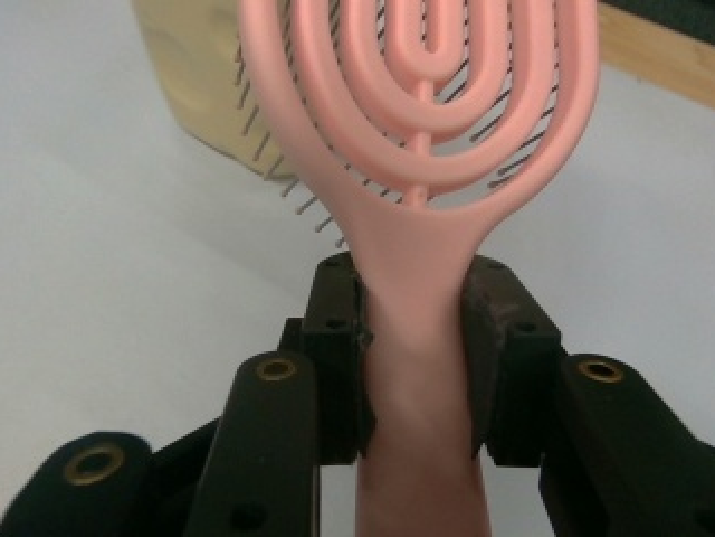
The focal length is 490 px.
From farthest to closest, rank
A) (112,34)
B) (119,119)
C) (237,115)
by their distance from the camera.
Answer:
1. (112,34)
2. (119,119)
3. (237,115)

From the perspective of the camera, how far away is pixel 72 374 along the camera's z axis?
192 millimetres

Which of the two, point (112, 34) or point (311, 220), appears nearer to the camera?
point (311, 220)

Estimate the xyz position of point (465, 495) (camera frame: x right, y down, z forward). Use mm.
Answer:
(16, 34, 73)

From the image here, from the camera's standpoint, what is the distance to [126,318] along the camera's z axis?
0.204 meters

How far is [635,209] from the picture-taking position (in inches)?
9.89

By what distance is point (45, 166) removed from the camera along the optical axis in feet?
0.775

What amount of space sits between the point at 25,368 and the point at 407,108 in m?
0.190

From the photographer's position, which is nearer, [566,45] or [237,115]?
[566,45]

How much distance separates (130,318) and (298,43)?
159mm

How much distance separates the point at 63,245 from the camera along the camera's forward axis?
0.714 feet

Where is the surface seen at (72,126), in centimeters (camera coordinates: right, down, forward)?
(-14.6, -7.3, 24.9)

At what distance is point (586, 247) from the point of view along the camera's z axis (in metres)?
0.238

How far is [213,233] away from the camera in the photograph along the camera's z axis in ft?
0.741

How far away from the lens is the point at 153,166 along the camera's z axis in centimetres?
24.1

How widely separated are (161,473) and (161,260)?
170 millimetres

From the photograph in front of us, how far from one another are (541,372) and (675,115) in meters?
0.292
